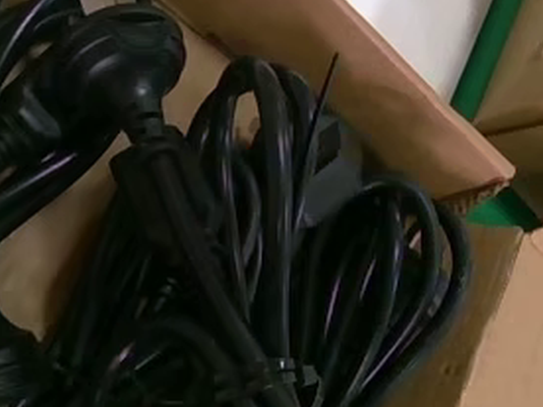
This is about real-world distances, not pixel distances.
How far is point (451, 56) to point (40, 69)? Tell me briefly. About 222 millimetres apart.
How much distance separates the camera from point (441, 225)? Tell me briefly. About 274 millimetres from the camera.
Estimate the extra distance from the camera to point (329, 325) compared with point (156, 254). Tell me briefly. The gap is 34 millimetres.
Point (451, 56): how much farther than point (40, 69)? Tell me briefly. Around 160 millimetres, I think.
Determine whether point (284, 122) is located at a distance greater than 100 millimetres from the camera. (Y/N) Y
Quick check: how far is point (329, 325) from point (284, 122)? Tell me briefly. Around 68 millimetres.
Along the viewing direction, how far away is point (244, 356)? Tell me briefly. About 190 millimetres.
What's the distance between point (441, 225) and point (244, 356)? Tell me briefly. Close to 110 millimetres.
